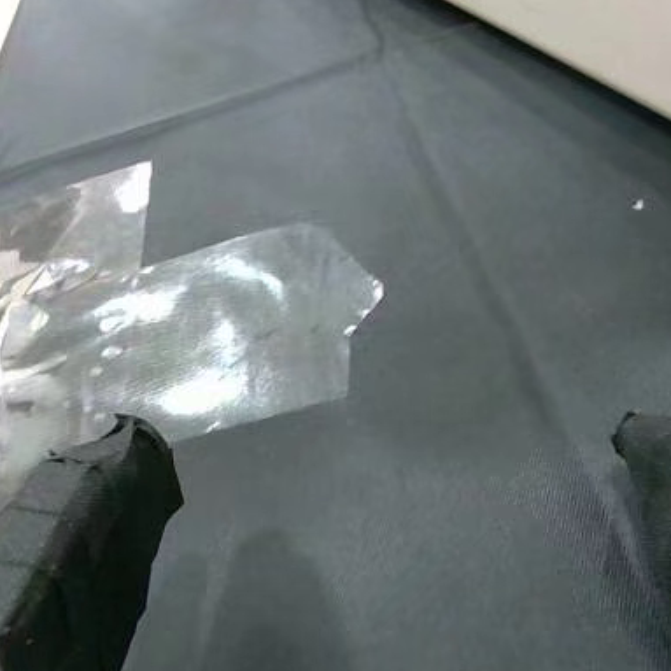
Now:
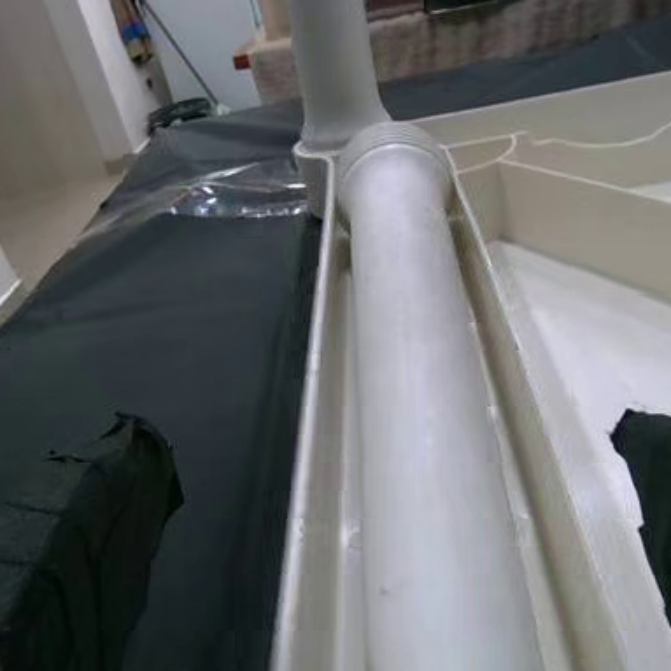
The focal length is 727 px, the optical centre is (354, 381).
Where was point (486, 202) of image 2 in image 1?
out of view
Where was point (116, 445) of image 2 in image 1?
on the gripper
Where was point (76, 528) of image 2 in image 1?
on the gripper
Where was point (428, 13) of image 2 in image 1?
out of view
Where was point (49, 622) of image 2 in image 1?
on the gripper
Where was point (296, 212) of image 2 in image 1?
out of view
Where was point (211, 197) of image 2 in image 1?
out of view
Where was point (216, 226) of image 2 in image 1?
out of view
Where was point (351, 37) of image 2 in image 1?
out of view
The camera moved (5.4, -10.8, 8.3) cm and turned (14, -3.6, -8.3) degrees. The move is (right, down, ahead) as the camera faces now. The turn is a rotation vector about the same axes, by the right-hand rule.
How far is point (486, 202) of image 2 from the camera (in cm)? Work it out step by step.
In image 1: out of view, so can't triangulate
Depth ≈ 30.4 cm
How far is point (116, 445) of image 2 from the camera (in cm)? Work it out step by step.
In image 1: it moves with the camera, so can't triangulate
Depth ≈ 8.9 cm
